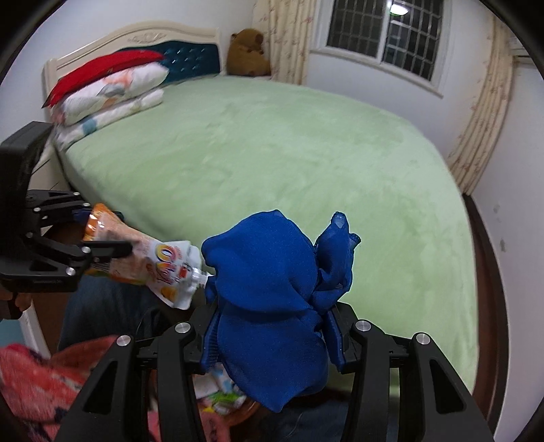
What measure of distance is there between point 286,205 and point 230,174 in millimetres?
135

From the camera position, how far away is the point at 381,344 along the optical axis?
62mm

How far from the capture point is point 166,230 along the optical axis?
0.296m

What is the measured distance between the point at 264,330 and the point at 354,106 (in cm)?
141.9

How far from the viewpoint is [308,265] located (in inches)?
3.60

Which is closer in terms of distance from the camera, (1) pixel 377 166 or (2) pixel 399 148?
(1) pixel 377 166

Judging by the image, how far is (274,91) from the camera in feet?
3.605

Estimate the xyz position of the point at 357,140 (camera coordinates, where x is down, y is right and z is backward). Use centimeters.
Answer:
(-31.4, 27.0, -59.5)

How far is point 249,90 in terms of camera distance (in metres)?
1.084

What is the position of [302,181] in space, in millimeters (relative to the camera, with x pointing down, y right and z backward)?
(-103, 50, -381)

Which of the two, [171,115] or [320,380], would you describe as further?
[171,115]

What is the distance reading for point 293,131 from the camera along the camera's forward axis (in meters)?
0.577

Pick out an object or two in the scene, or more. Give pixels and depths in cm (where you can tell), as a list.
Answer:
- green bed (288, 163): 42.6 cm
- orange container (246, 408)
- teddy bear (246, 51)
- crumpled blue cloth (268, 272): 8.4 cm

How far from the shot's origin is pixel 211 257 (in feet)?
0.301

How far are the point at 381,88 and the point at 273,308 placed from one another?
2.417 meters

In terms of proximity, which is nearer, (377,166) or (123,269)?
(123,269)

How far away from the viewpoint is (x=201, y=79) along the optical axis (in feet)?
4.789

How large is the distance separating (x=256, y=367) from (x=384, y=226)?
1.042 ft
